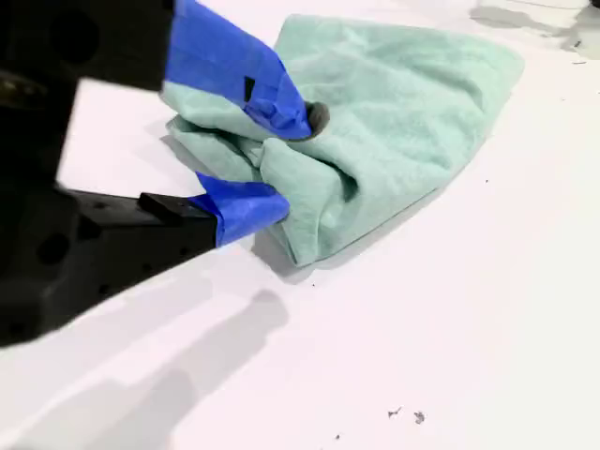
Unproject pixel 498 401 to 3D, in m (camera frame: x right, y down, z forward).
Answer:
(0.045, 0.039, 0.084)

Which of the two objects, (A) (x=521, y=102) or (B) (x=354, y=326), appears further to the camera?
(A) (x=521, y=102)

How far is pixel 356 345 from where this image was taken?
0.319 feet

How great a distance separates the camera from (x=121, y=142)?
173 millimetres

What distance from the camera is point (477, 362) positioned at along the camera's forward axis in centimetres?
9.0

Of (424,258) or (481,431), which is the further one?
(424,258)

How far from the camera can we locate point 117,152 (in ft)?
0.553

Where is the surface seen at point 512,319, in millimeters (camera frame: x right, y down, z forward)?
(55, 23, 96)

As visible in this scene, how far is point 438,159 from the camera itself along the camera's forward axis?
12.0 cm

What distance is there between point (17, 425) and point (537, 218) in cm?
15.9

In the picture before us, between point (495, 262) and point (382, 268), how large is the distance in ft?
0.108

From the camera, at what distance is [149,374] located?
0.100 metres

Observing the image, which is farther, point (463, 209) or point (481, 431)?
point (463, 209)

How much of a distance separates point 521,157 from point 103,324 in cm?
15.3

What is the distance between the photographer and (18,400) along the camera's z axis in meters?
0.100

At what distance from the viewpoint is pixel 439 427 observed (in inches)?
3.24

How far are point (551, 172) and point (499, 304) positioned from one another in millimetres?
60

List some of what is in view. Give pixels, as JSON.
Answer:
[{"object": "tshirt", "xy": [403, 103]}]
